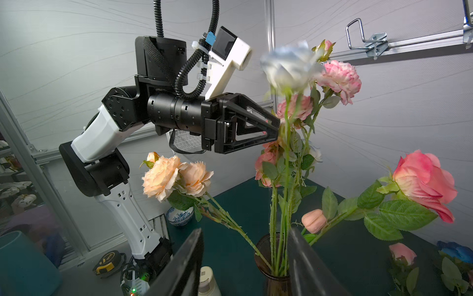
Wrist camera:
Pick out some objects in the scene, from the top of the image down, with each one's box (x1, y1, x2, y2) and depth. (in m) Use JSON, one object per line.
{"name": "pink rose", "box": [317, 60, 361, 105], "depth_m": 0.253}
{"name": "pink rose", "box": [276, 94, 313, 123], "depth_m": 0.287}
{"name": "pink rose", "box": [392, 150, 457, 223], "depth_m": 0.216}
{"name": "peach rose", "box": [147, 152, 160, 163], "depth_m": 0.303}
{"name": "peach rose", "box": [142, 156, 181, 202], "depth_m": 0.247}
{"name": "peach rose", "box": [179, 162, 214, 197], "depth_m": 0.295}
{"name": "blue and white bowl", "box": [166, 207, 194, 226], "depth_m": 0.748}
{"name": "pink rose", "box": [301, 209, 327, 234], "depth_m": 0.301}
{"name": "pink rose", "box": [389, 243, 417, 266], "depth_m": 0.491}

